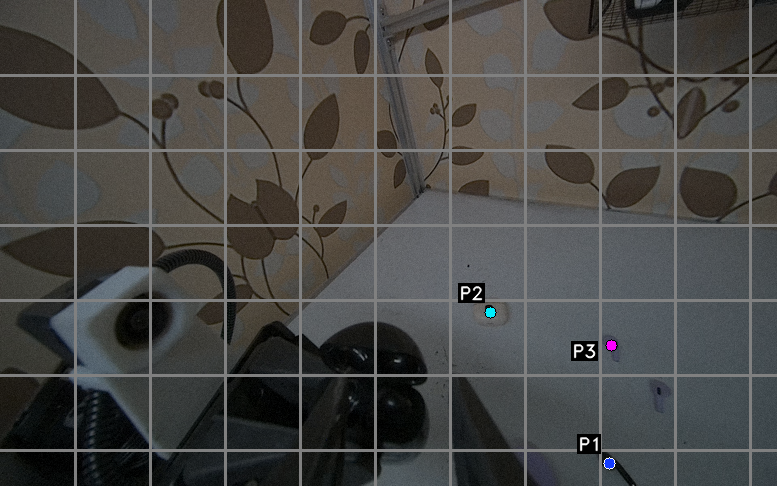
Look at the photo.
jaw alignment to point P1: 22.2 centimetres right; 23.9 centimetres down
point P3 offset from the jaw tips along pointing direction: 20.1 centimetres
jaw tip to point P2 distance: 38.0 centimetres
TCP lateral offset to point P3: 28.9 centimetres right
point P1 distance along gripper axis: 9.0 centimetres
